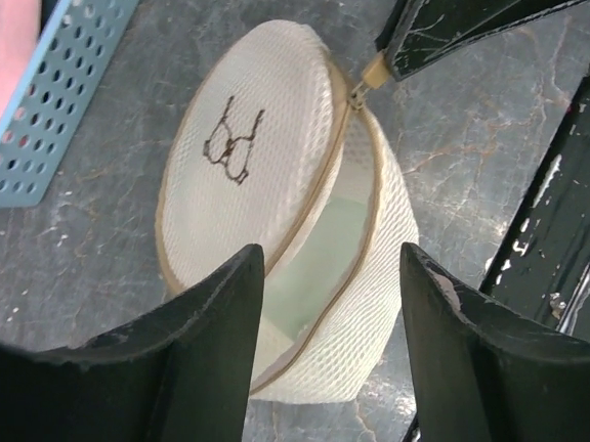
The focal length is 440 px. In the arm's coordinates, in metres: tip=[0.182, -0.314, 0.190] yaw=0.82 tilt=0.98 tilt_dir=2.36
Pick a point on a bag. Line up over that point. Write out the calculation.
Bag: pixel (285, 181)
Spot straight below the gripper: (327, 249)
Gap right in the image ≈ -0.018 m
Gap up in the image ≈ 0.030 m
Image right, in the arm's axes = (cos(yaw), sin(yaw)) = (cos(0.82), sin(0.82)) = (0.682, 0.731)
Image up, in the arm's axes = (-sin(yaw), cos(yaw)) = (-0.731, 0.682)
Move = gap right × image right + gap up × image up = -0.018 × (0.682, 0.731) + 0.030 × (-0.731, 0.682) = (-0.034, 0.007) m
Goal = tip + move = (0.182, -0.314) + (-0.034, 0.007) = (0.148, -0.307) m
Length of the move = √((-0.034)² + 0.007²) = 0.035 m
Lined up before the move (within 0.02 m)? 0.035 ≥ 0.02, so no
